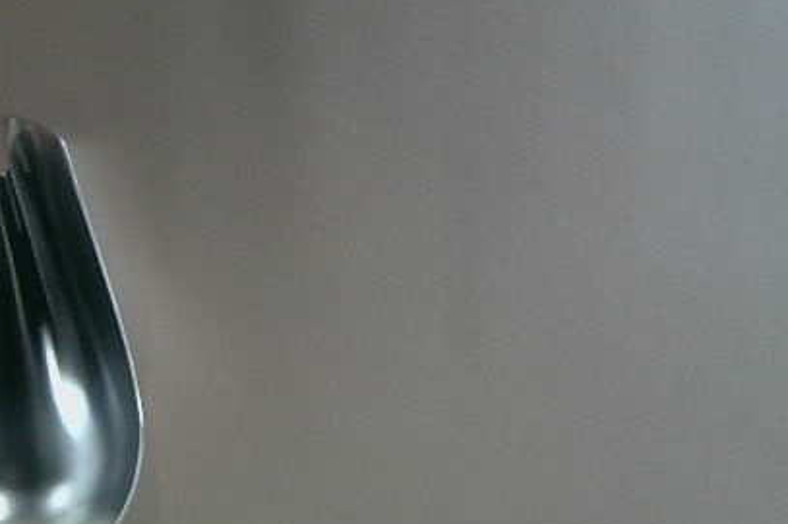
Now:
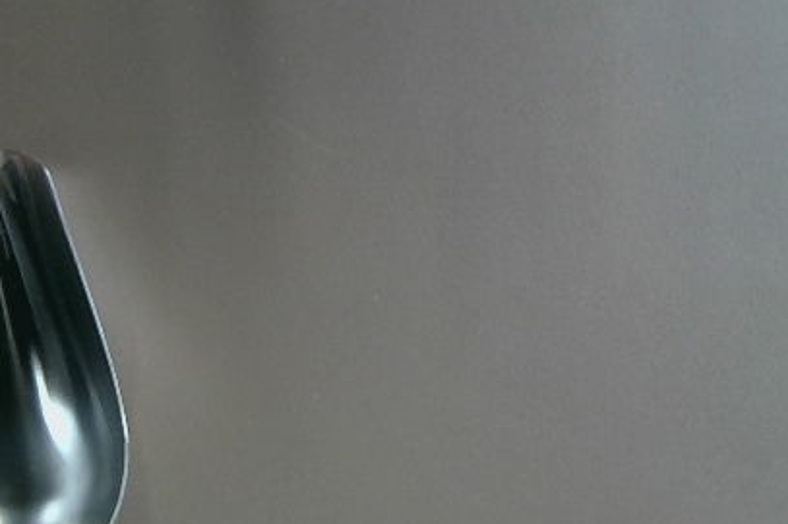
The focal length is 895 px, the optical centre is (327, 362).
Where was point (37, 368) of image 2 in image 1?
[49, 347]
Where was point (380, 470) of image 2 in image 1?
[398, 459]
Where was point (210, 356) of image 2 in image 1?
[225, 339]
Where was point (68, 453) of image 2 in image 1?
[79, 436]
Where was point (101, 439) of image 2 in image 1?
[114, 422]
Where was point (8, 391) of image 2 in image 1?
[17, 370]
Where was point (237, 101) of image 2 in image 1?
[259, 74]
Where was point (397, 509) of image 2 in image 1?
[415, 499]
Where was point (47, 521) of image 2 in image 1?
[56, 505]
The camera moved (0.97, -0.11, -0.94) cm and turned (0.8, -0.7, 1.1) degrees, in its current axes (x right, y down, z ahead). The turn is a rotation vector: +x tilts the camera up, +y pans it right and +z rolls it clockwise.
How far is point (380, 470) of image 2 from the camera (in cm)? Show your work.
Same point in image 1: (398, 459)
Lens distortion: small
With the camera's turn undone = (398, 459) rotated by (-0.8, 0.7, -1.1) degrees = (411, 470)
Parallax in x = 411 - 380 = 31 px
Pixels from centre = 411 - 327 = 84 px
Depth = (focal length * move right - pixels from centre * move ahead) / parallax = (895 * 0.97 - 84 * (-0.94)) / 31 = (868.15 - (-78.96)) / 31 = 947.11 / 31 = 30.6 cm
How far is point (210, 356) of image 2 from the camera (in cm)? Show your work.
Same point in image 1: (225, 339)
Lens distortion: small
With the camera's turn undone = (225, 339) rotated by (-0.8, 0.7, -1.1) degrees = (236, 353)
Parallax in x = 236 - 210 = 26 px
Pixels from centre = 236 - 327 = -91 px
Depth = (focal length * move right - pixels from centre * move ahead) / parallax = (895 * 0.97 - (-91) * (-0.94)) / 26 = (868.15 - 85.54) / 26 = 782.61 / 26 = 30.1 cm
